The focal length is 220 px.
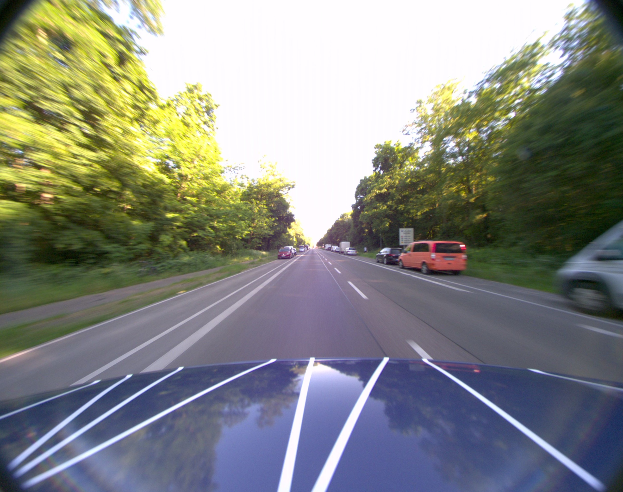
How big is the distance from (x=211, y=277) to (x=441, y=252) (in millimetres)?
13133

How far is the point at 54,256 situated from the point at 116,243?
265 centimetres

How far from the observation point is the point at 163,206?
14831mm

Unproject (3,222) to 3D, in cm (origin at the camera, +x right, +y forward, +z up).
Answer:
(-1116, 789, 93)

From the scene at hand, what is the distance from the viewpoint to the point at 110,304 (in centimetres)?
763

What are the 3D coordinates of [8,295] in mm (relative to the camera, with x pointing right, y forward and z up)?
(-9570, 6872, -1463)

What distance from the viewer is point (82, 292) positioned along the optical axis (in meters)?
8.44

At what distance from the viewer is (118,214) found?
12722 millimetres

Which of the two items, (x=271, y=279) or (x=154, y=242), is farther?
(x=154, y=242)

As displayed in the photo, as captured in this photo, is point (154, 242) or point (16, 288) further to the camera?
point (154, 242)

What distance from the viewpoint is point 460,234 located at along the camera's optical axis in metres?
31.1

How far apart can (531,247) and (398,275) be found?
351 inches

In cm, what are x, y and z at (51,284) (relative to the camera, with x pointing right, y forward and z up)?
(-1039, 871, -142)

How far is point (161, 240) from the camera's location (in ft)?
55.5

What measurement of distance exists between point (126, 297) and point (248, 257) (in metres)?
21.1

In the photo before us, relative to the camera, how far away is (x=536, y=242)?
43.5 ft

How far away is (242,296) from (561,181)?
50.9 feet

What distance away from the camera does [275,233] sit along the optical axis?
44913 mm

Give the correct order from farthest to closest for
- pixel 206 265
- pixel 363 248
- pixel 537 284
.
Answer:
pixel 363 248 > pixel 206 265 > pixel 537 284

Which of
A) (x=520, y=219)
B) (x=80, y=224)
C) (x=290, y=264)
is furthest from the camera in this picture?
(x=290, y=264)

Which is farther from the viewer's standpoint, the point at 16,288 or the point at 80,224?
the point at 80,224

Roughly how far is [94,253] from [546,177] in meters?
21.2

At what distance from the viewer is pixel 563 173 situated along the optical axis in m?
9.58
